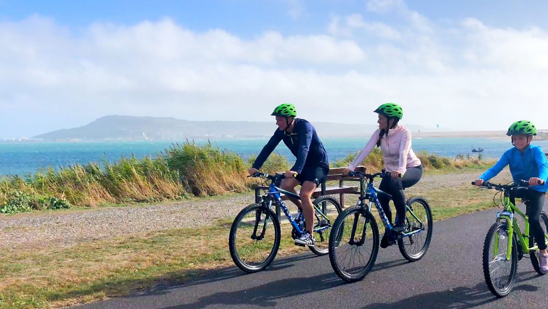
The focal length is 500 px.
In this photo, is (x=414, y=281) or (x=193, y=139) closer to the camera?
(x=414, y=281)

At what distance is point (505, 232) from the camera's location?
507 cm

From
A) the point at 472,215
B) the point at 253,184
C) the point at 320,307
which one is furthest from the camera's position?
the point at 253,184

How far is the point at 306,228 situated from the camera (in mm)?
6320

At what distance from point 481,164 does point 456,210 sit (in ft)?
65.5

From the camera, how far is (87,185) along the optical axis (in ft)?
48.0

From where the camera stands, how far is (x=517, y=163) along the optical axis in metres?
5.56

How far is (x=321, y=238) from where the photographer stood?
684cm

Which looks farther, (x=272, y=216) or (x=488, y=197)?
(x=488, y=197)

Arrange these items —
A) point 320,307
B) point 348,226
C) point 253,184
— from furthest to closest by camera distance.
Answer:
point 253,184, point 348,226, point 320,307

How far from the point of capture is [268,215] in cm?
615

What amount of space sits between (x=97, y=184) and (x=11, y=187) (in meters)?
2.26

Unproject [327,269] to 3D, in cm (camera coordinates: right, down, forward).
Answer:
(65, 140, 612)

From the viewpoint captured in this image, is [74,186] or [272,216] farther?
[74,186]

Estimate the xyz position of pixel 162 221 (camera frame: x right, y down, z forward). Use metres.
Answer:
(-2.30, 1.37, 10.43)

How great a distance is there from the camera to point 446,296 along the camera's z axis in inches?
200

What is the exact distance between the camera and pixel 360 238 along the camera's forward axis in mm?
5777

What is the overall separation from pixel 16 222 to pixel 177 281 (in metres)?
6.64

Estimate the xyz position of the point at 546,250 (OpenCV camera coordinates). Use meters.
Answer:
(3.13, 1.11, 5.79)

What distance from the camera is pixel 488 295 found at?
5.11 meters

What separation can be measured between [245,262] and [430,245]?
9.77ft

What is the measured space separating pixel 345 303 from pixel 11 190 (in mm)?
11744

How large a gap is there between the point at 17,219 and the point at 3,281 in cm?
605
